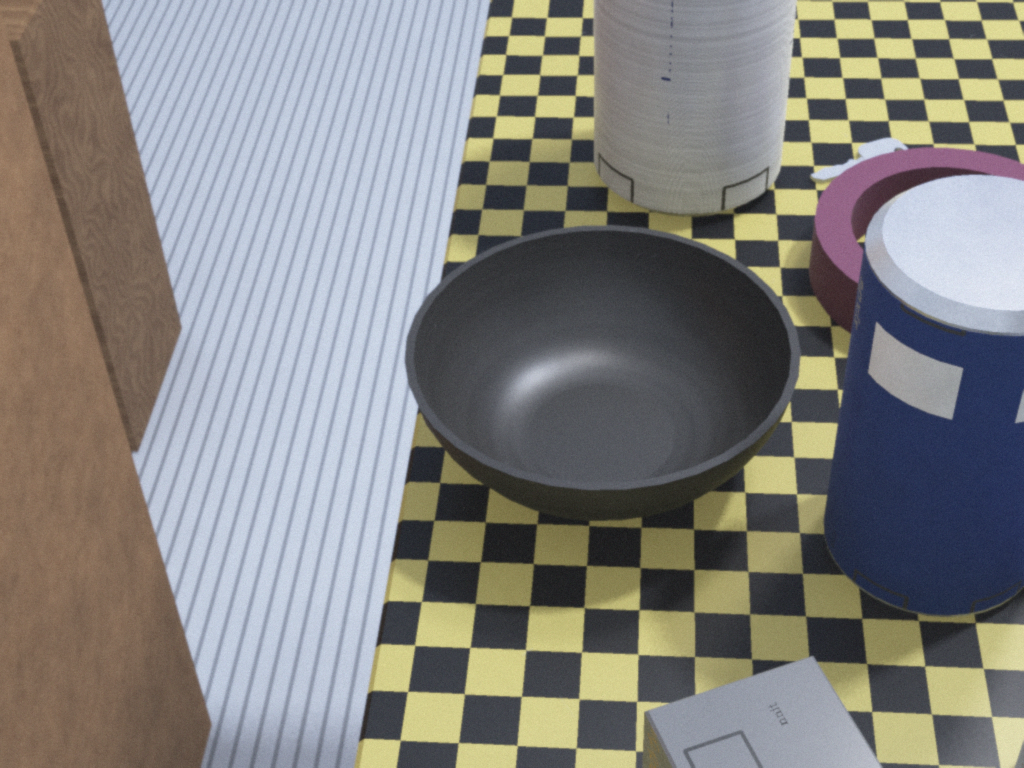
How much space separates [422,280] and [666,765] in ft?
5.501

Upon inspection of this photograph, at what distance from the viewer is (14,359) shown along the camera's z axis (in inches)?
40.97

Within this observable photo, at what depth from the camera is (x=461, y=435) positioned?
512 mm

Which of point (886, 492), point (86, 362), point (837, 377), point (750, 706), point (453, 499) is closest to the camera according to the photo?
point (750, 706)

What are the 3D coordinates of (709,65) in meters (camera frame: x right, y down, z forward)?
(0.072, -0.117, 0.567)

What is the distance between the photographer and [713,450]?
514 mm

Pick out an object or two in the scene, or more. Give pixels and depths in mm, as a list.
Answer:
- bowl [602,369]: 551 mm

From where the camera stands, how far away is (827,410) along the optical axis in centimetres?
53.8

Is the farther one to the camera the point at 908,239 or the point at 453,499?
the point at 453,499

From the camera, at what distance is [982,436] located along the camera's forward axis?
413 mm

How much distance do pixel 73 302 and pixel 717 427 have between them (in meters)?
0.741

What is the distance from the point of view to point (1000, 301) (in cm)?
39.1

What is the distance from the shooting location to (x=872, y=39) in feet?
2.343

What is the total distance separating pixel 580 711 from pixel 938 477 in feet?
0.402

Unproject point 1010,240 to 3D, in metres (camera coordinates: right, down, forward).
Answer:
(0.132, -0.038, 0.409)

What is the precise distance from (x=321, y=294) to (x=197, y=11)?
80.0 cm

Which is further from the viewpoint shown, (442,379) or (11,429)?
(11,429)

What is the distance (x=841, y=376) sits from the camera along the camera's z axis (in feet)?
1.806
